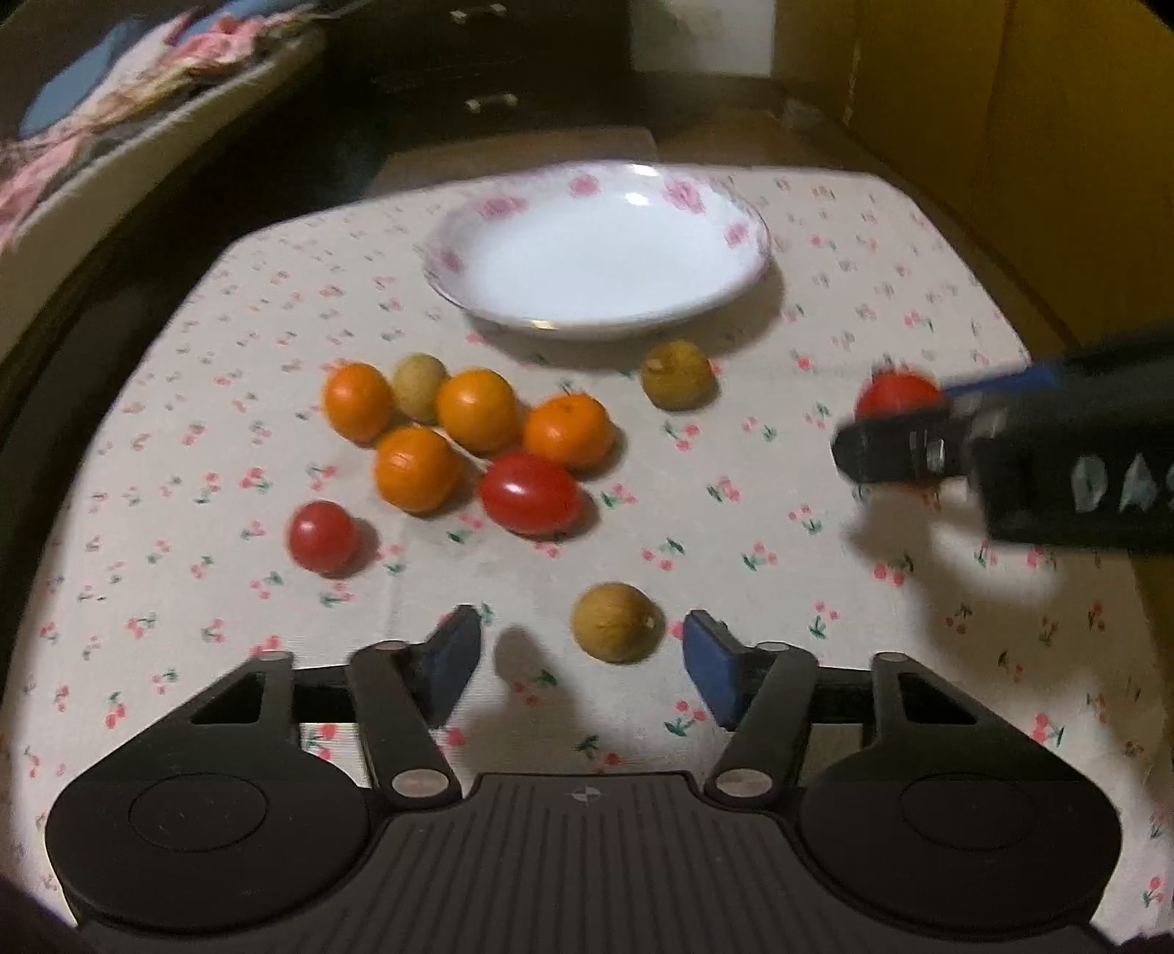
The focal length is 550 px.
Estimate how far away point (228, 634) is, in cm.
18.3
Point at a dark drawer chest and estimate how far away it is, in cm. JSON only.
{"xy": [458, 71], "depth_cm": 78.8}
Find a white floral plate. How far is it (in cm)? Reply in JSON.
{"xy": [601, 249], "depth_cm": 30.3}
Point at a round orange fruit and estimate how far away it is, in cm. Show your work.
Location: (569, 428)
Edge pixels: (531, 411), (611, 446)
Apparent size = sqrt((611 - 531)^2 + (446 - 411)^2) = 87 px
Physical size: about 3.3 cm
Distance from the camera = focal length * physical size / apparent size = 550 * 3.3 / 87 = 20.9 cm
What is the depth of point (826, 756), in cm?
15.6
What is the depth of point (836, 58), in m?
0.798
